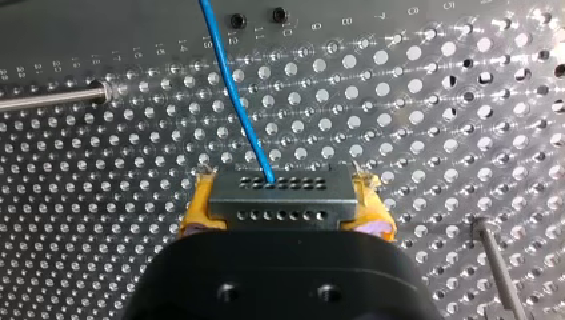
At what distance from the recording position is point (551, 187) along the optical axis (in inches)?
10.07

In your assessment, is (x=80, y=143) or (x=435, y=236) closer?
(x=435, y=236)

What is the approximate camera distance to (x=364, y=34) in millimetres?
258

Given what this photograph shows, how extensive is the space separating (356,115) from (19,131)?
303mm

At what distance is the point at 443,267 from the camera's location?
0.935 feet

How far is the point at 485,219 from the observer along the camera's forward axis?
0.269 metres

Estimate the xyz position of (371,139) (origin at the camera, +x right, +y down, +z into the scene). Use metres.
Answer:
(0.060, -0.022, 0.275)

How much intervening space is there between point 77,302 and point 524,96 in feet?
1.388

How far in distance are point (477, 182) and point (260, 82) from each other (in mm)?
162

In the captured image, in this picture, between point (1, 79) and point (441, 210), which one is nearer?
point (441, 210)

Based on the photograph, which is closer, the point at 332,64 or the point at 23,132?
the point at 332,64

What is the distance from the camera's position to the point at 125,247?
1.189 ft

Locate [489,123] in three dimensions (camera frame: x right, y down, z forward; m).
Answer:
(0.129, -0.030, 0.253)

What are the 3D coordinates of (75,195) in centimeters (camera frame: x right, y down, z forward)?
(-18.9, 2.2, 36.5)

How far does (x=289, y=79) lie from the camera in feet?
0.920

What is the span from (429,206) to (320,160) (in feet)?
0.267

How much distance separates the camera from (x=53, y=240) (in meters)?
0.388

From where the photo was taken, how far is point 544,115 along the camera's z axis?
0.804ft

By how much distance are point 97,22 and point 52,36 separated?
0.048m

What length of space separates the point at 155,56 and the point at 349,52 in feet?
0.484

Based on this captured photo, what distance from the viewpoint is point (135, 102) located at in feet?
1.062
